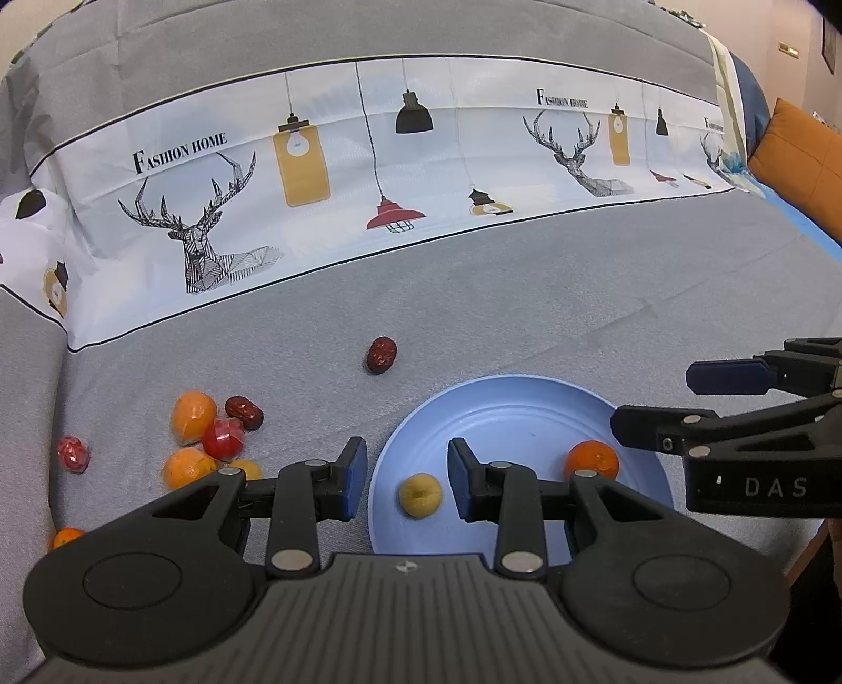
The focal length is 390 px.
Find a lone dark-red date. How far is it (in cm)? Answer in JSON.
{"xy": [382, 355], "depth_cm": 32.3}
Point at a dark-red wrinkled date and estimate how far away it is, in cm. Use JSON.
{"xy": [245, 412], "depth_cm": 27.7}
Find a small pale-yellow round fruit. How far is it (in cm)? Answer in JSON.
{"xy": [420, 495], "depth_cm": 22.9}
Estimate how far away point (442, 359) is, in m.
0.334
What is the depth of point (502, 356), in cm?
33.4
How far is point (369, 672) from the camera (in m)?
0.037
